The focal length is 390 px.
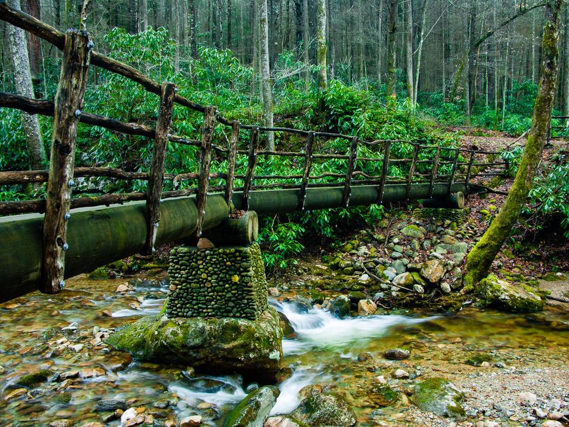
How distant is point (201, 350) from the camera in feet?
18.4

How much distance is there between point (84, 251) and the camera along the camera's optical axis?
268 cm

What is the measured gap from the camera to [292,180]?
1054cm

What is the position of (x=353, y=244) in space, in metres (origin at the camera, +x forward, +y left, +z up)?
(11.09, -1.94, -0.89)

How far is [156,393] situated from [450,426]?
3.60 m

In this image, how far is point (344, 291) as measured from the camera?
9164mm

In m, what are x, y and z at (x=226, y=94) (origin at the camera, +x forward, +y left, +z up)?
(13.27, 1.96, 4.00)

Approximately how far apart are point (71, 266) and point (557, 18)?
9.74 meters

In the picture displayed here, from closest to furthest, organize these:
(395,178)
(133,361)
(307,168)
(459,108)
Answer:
(133,361) → (307,168) → (395,178) → (459,108)

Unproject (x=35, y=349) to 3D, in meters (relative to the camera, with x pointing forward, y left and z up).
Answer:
(6.12, 3.87, -2.11)

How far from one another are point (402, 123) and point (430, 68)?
876 inches

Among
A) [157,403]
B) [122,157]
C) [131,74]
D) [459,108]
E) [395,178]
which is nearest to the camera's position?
[131,74]

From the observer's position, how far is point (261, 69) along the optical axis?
12766mm

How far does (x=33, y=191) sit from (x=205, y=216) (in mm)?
6850

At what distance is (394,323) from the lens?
7641 mm

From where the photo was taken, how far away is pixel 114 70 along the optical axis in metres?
2.99

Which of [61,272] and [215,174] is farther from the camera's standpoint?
[215,174]

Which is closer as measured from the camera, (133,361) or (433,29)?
(133,361)

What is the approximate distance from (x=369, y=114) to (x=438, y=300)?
290 inches

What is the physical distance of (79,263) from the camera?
2662mm

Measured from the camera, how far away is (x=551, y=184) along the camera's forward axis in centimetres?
1064

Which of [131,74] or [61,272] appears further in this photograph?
[131,74]

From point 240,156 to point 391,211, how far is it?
194 inches
